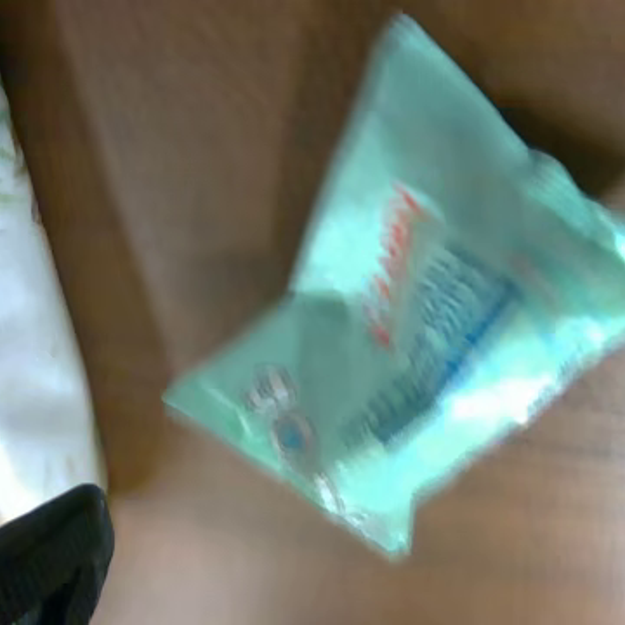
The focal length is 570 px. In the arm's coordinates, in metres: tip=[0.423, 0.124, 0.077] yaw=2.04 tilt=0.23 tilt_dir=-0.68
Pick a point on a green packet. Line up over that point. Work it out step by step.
Green packet: at (476, 283)
Going straight down, the gripper lands at: (419, 383)
Error right in the image ≈ 0.011 m
Error up in the image ≈ 0.024 m
Image right, in the arm's axes = (cos(yaw), sin(yaw)) = (cos(2.04), sin(2.04)) = (-0.452, 0.892)
Image up, in the arm's axes = (-sin(yaw), cos(yaw)) = (-0.892, -0.452)
Move = error right × image right + error up × image up = 0.011 × (-0.452, 0.892) + 0.024 × (-0.892, -0.452) = (-0.026, -0.001) m
New position = tip + move = (0.423, 0.124) + (-0.026, -0.001) = (0.397, 0.123) m
Length of the move = √((-0.026)² + (-0.001)²) = 0.026 m
Lined up already (within 0.02 m)? 0.026 ≥ 0.02, so no
